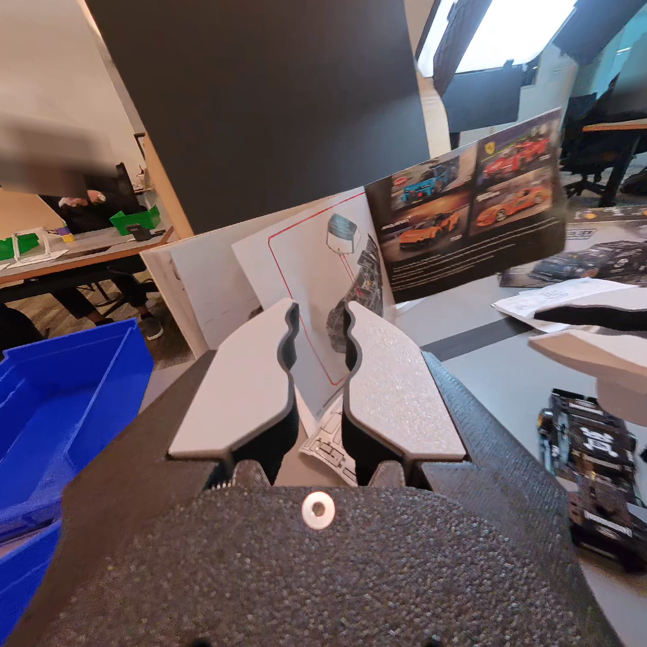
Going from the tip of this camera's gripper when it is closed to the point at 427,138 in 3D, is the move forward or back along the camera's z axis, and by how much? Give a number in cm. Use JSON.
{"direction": "forward", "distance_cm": 17.2}

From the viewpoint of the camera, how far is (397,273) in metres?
0.284

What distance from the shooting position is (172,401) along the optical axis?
2.90 inches

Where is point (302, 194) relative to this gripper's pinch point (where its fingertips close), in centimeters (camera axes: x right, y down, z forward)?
(-1.7, -10.3, 9.3)

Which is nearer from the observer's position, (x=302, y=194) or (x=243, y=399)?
(x=243, y=399)

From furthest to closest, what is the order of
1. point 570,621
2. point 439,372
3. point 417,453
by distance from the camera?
point 439,372
point 417,453
point 570,621

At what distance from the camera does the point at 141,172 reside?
128.10 inches

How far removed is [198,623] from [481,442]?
0.063 metres

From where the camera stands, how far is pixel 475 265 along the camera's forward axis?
269 mm

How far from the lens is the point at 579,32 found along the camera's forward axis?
0.385m

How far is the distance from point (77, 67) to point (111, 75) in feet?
0.966

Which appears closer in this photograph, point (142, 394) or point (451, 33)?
point (451, 33)

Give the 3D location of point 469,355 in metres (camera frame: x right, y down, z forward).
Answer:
(0.243, 0.052, 0.452)

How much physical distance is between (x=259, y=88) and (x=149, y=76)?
0.245ft

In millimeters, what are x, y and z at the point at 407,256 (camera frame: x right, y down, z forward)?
(85, -68, 273)

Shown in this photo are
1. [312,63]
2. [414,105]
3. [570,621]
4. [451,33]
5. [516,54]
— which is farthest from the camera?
[516,54]

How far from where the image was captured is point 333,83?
0.241 metres

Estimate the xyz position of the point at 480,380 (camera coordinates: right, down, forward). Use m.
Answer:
(0.235, 0.086, 0.407)

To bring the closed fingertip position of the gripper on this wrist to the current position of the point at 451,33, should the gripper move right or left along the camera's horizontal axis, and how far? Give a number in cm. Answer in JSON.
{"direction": "right", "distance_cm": 15.3}

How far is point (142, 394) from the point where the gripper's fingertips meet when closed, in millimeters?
474

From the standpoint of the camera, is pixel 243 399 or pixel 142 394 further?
pixel 142 394

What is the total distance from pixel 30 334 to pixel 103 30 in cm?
248.4

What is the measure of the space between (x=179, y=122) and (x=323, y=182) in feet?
0.381

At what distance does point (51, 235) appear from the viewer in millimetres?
1841

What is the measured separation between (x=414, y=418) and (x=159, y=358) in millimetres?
2010

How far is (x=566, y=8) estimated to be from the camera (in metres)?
0.366

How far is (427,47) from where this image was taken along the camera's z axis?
1.197 feet
